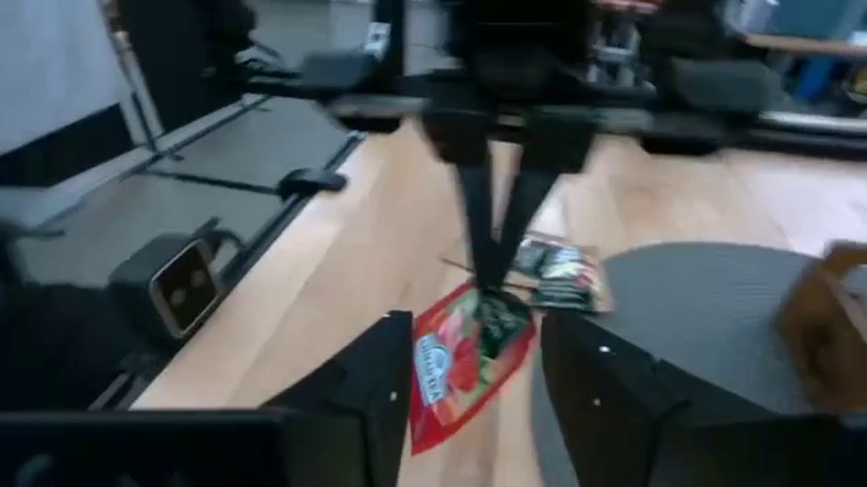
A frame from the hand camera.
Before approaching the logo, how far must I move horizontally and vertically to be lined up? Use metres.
left 0.014, then down 0.047
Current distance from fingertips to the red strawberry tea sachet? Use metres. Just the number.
0.061
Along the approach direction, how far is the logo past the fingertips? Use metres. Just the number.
0.056
